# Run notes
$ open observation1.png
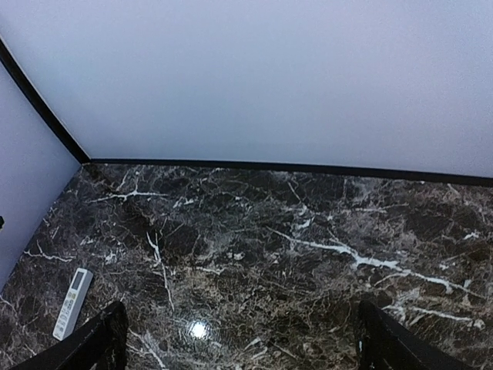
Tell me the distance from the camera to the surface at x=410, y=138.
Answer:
About 34cm.
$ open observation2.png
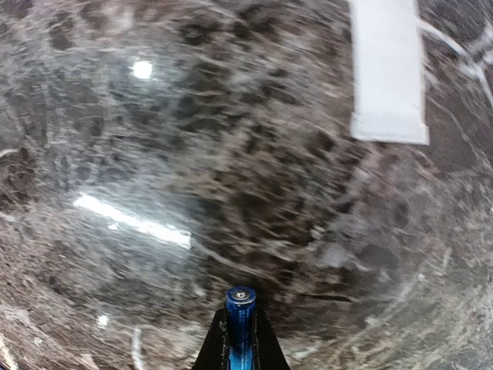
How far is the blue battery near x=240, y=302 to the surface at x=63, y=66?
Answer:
About 11cm.
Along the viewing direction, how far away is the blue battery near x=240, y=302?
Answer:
About 8cm.
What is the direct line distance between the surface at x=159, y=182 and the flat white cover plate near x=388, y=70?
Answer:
About 8cm.
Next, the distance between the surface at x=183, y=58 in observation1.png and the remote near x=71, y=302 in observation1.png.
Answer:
About 47cm.
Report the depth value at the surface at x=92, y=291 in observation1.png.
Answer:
About 41cm.
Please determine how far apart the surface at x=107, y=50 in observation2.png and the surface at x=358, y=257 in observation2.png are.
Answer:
About 11cm.
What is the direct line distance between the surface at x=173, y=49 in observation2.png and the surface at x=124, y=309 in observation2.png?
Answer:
About 10cm.
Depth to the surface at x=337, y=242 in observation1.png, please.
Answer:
About 34cm.
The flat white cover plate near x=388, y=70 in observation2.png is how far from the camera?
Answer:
About 7cm.
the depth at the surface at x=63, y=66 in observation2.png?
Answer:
About 8cm.
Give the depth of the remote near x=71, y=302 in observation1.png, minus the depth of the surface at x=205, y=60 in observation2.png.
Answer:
31cm.
